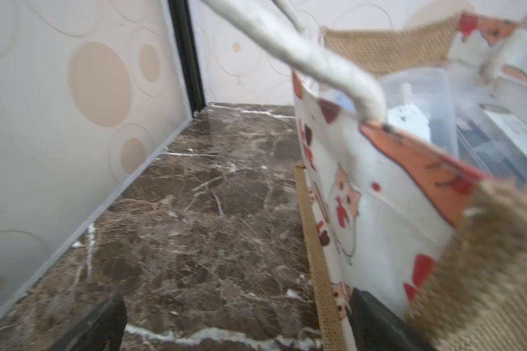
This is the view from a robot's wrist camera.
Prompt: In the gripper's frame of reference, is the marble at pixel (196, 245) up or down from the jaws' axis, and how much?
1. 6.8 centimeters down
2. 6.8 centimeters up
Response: 1

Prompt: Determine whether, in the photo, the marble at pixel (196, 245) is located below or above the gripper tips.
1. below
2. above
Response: 2

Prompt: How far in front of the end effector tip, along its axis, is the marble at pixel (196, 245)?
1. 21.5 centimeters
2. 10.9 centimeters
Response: 2

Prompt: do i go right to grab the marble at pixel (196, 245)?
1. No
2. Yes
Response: 1

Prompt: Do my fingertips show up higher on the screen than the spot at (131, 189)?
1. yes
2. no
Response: 2

